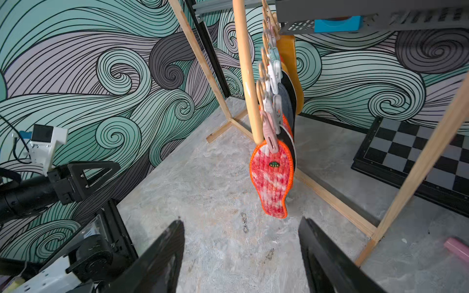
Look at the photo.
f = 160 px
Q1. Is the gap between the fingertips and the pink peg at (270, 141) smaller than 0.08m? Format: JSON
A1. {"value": false}

